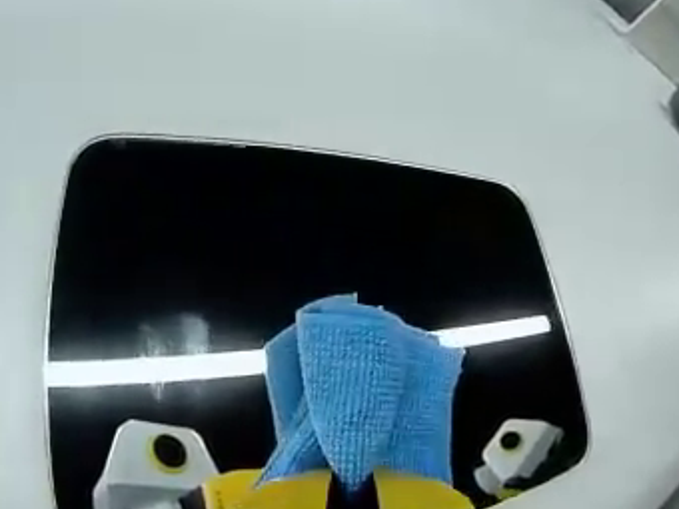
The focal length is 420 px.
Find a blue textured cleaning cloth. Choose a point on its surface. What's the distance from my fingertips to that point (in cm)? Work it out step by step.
Where the fingertips would meet: at (333, 461), depth: about 12.4 cm
Blue textured cleaning cloth: at (358, 380), depth: about 12.2 cm
Forward = object depth - fingertip depth = 12.2 - 12.4 = -0.2 cm
Right of the fingertips: about 0.7 cm
Down from the fingertips: about -2.7 cm
Distance = sqrt(forward^2 + right^2 + down^2) = sqrt((-0.2)^2 + 0.7^2 + (-2.7)^2) = 2.8 cm
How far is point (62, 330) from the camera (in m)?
0.116
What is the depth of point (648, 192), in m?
0.358
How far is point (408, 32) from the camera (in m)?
0.274
